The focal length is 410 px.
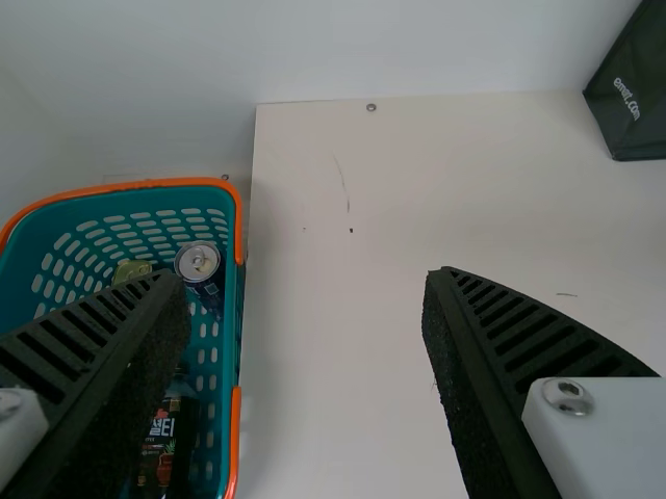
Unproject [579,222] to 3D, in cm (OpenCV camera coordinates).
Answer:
(30.5, -2.5, 49.8)

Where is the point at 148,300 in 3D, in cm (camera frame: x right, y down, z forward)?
(-4.7, 1.5, 10.3)

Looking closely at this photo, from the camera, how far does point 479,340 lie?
0.287ft

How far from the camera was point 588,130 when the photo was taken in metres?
0.563

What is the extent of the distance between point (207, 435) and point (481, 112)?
0.584 metres

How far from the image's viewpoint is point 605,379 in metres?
0.068

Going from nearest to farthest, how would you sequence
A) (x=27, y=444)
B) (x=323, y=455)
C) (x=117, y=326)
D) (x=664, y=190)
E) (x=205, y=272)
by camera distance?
(x=27, y=444)
(x=117, y=326)
(x=323, y=455)
(x=205, y=272)
(x=664, y=190)

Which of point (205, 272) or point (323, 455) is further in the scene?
point (205, 272)

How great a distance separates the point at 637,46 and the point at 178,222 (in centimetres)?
62.3

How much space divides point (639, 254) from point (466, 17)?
35.4cm

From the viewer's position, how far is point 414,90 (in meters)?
0.594

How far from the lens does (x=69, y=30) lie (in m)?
0.493

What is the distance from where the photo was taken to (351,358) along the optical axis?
0.434 meters

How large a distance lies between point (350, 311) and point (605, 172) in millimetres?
387

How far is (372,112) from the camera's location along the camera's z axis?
0.590 m

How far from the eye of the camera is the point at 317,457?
0.392 m

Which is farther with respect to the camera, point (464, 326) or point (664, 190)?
point (664, 190)

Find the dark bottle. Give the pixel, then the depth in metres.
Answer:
(173, 444), 0.466 metres
